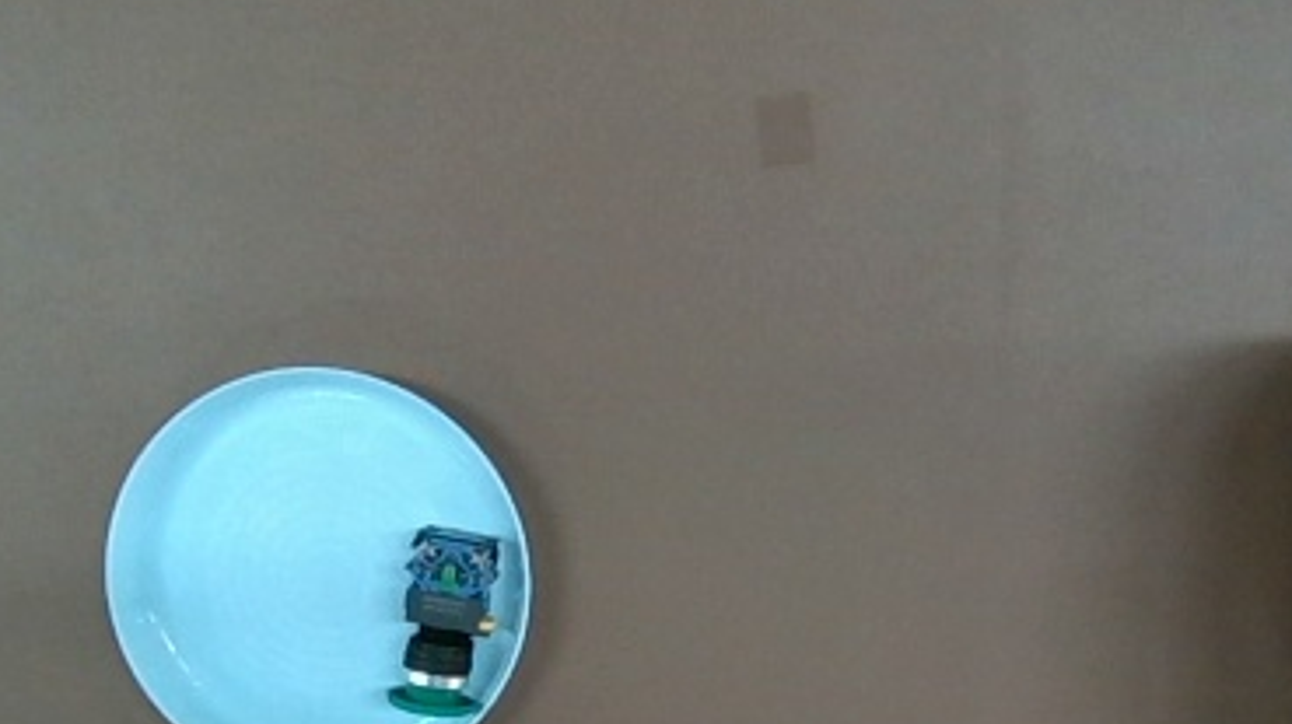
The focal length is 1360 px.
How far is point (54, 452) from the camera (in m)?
0.60
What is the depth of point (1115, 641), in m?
0.60
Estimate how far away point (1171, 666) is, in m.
0.60
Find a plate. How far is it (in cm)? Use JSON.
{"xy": [267, 512], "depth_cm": 59.5}
